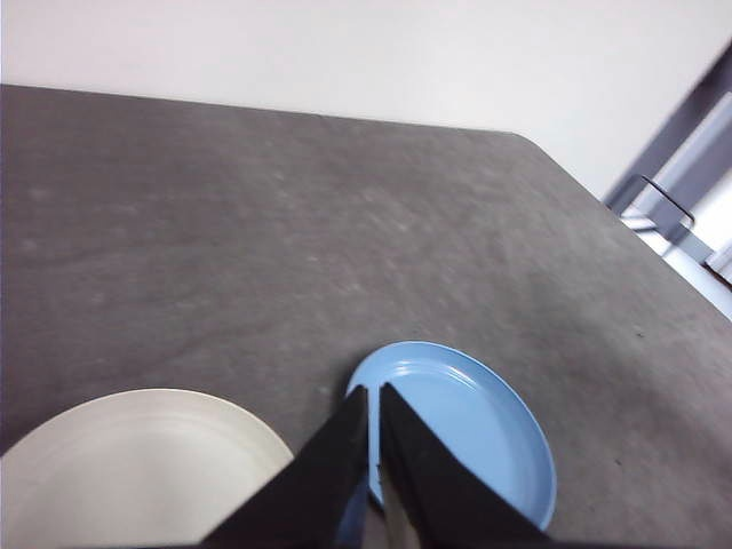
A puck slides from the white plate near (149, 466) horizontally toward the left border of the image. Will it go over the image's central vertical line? no
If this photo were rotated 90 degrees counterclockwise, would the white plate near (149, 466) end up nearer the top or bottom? bottom
